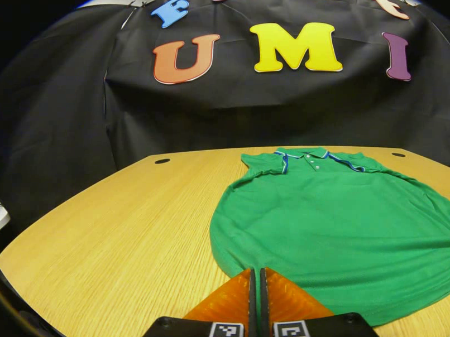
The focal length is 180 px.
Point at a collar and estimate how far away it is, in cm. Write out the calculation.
Position in the image: (296, 153)
Edge pixels: (274, 152), (329, 152)
Span in pixels = 329 - 274 = 55 px
Actual span: about 14.0 cm
Distance = focal length * actual span / span in pixels = 180 * 14.0 / 55 = 45.8 cm
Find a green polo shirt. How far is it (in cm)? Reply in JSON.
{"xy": [324, 217], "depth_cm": 21.0}
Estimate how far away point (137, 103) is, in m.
0.565
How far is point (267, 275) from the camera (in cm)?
11.9
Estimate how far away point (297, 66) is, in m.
0.460
